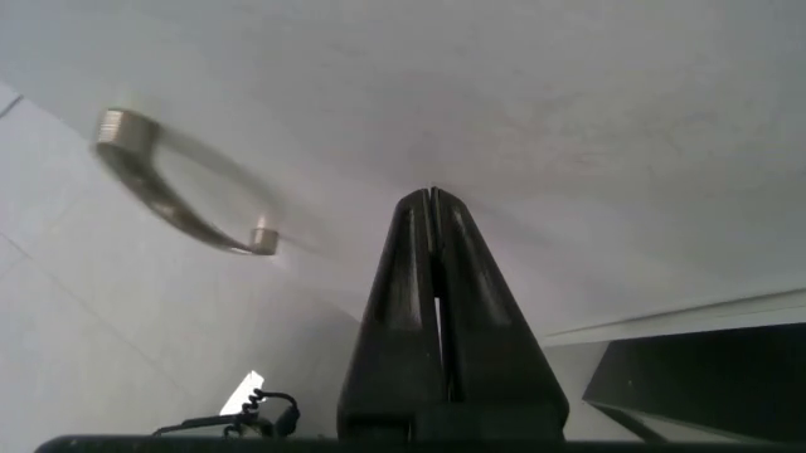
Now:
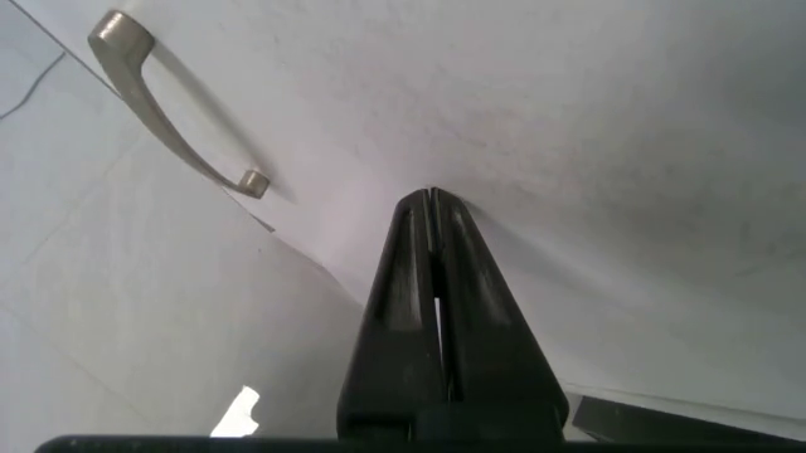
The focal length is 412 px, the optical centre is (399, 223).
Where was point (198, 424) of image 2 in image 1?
[216, 385]
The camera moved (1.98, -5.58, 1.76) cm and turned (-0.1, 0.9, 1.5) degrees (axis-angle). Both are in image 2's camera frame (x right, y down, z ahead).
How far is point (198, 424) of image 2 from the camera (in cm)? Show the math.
Match in image 1: (216, 385)
Lens distortion: small
Without the rotation = (216, 385) rotated by (0.1, -0.9, -1.5) degrees = (213, 390)
Disparity in y = 390 - 424 = -34 px
Pixels from centre = 390 - 223 = 167 px
Depth = (focal length * move down - pixels from centre * move ahead) / disparity = (412 * (-5.58) - 167 * 1.76) / (-34) = (-2298.96 - 293.92) / (-34) = -2592.88 / (-34) = 76.3 cm
